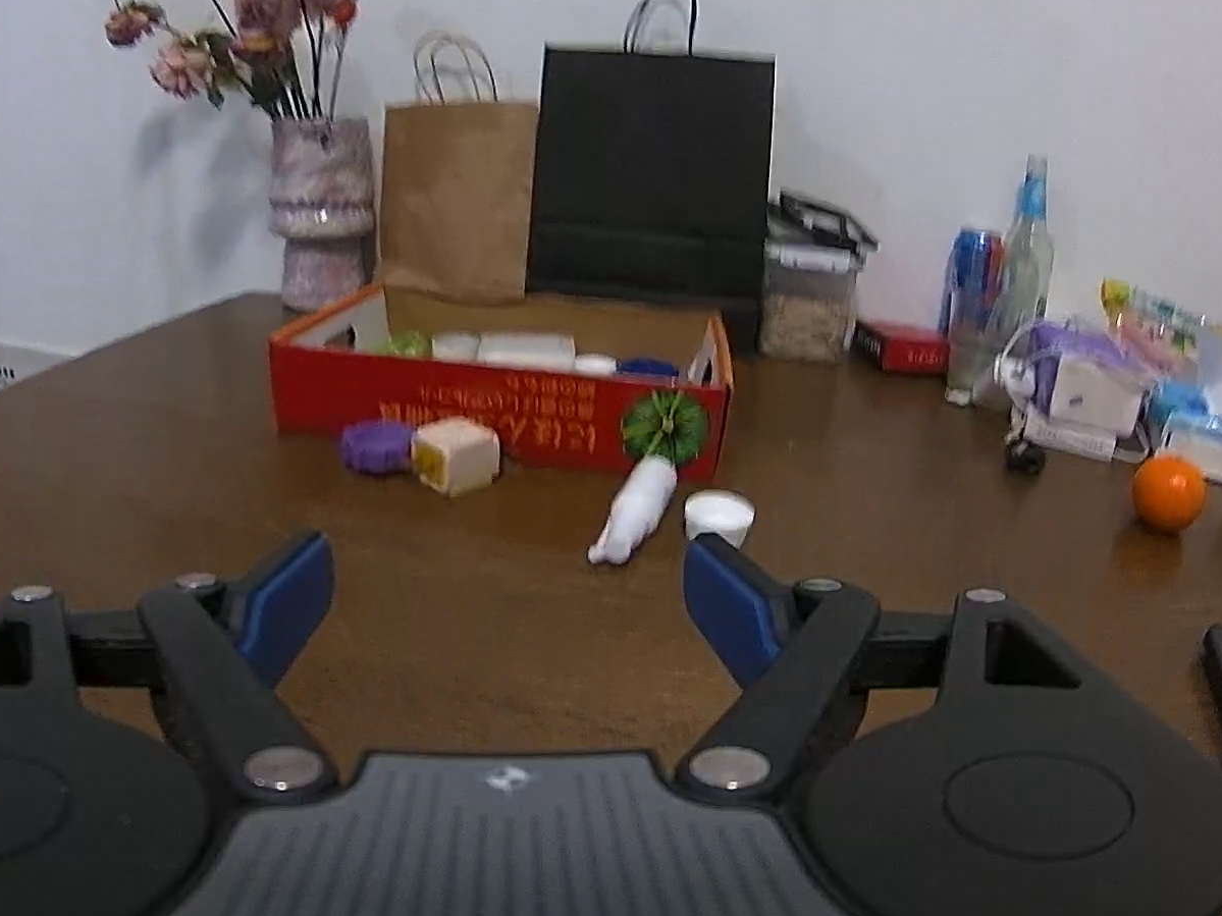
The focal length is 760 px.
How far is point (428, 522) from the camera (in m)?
0.44
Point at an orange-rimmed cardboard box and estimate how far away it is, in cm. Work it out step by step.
Pixel: (556, 420)
Endpoints: (269, 353), (730, 398)
Size in the image = sqrt((730 - 269)**2 + (398 - 353)**2) = 463 px
True size ~ 32.3 cm
Distance = focal length * true size / size in the image = 760 * 32.3 / 463 = 53.0 cm
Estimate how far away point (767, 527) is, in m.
0.44
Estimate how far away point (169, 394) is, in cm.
61.8
